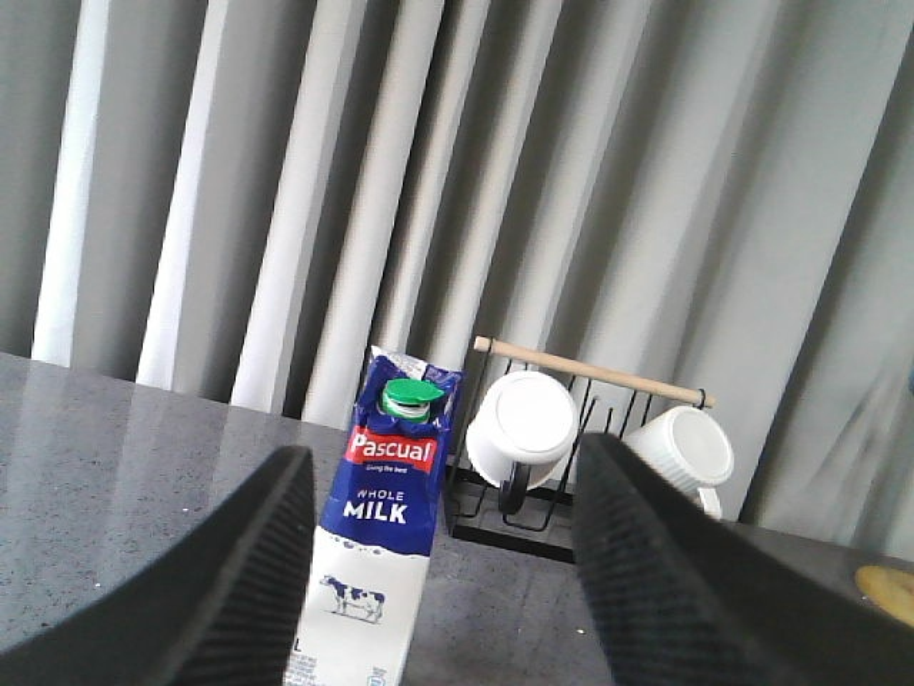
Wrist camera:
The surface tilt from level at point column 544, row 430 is 53 deg.
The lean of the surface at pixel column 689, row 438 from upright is 47 deg.
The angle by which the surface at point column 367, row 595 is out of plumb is 6 deg.
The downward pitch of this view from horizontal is 13 deg.
